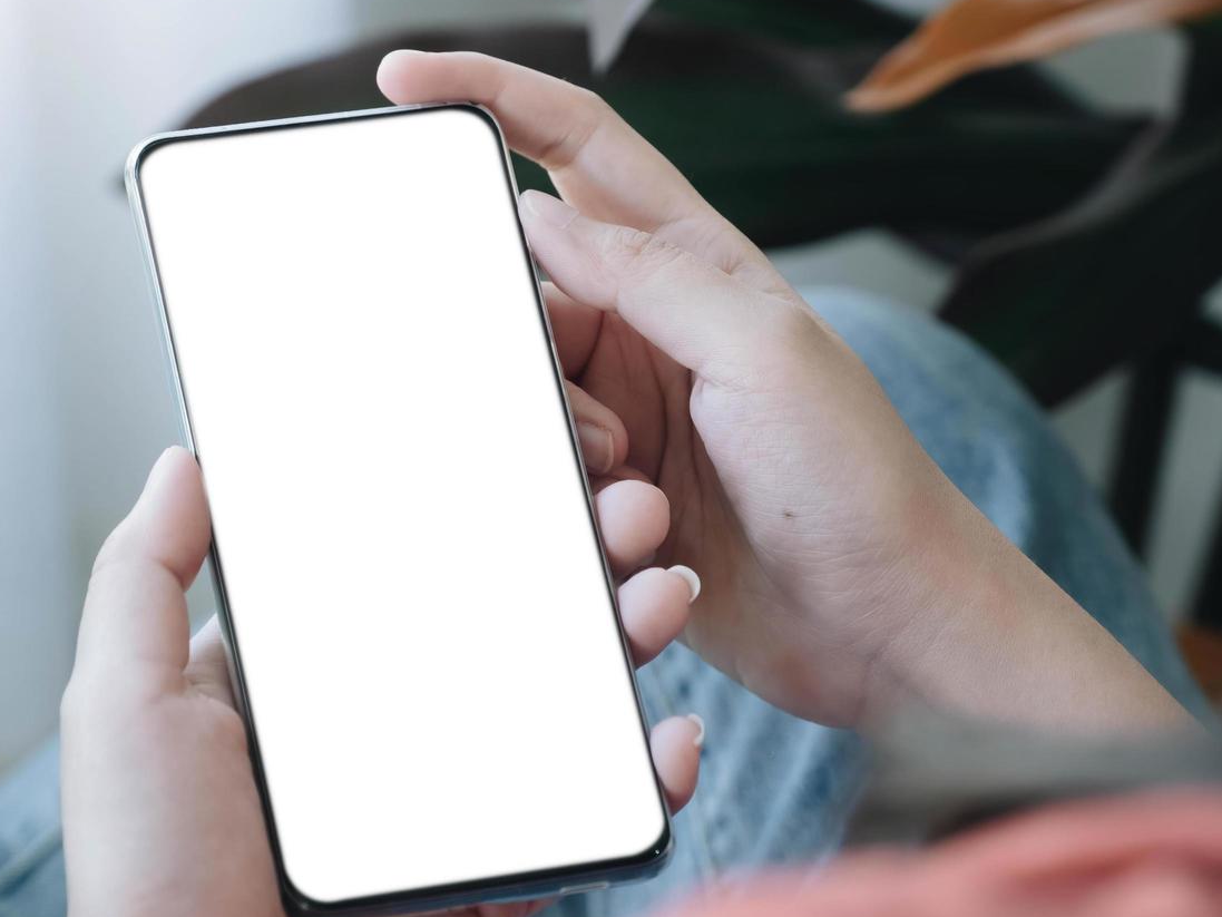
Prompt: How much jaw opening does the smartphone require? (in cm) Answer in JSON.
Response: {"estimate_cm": 7.3}

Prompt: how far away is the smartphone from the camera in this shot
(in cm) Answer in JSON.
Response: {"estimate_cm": 38.9}

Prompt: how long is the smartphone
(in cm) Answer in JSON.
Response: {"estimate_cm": 15.3}

